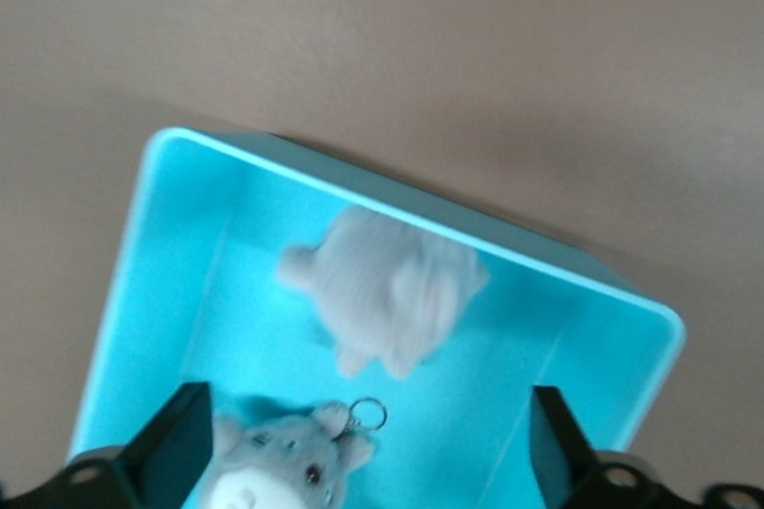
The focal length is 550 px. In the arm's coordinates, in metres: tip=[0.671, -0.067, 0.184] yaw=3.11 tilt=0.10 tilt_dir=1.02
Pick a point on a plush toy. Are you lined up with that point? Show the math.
Plush toy: at (390, 285)
Where the gripper would land: (396, 296)
Error right in the image ~ -0.003 m
Error up in the image ~ 0.006 m
Image right, in the arm's axes = (cos(yaw), sin(yaw)) = (cos(3.11), sin(3.11)) = (-1.000, 0.032)
Image up, in the arm's axes = (-sin(yaw), cos(yaw)) = (-0.032, -1.000)
Move = error right * image right + error up * image up = -0.003 * (-1.000, 0.032) + 0.006 * (-0.032, -1.000) = (0.003, -0.006) m
Target = tip + move = (0.671, -0.067) + (0.003, -0.006) = (0.674, -0.073) m
Length of the move = sqrt(0.003**2 + (-0.006)**2) = 0.007 m
Lined up (within 0.02 m)? 0.007 < 0.02, so yes
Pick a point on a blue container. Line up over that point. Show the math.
Blue container: at (199, 310)
Where the gripper would land: (396, 296)
Error right in the image ~ -0.132 m
Error up in the image ~ -0.035 m
Image right, in the arm's axes = (cos(yaw), sin(yaw)) = (cos(3.11), sin(3.11)) = (-1.000, 0.032)
Image up, in the arm's axes = (-sin(yaw), cos(yaw)) = (-0.032, -1.000)
Move = error right * image right + error up * image up = -0.132 * (-1.000, 0.032) + (-0.035) * (-0.032, -1.000) = (0.133, 0.031) m
Target = tip + move = (0.671, -0.067) + (0.133, 0.031) = (0.804, -0.036) m
Length of the move = sqrt(0.133**2 + 0.031**2) = 0.137 m
Already lined up (within 0.02 m)? 0.137 >= 0.02, so no
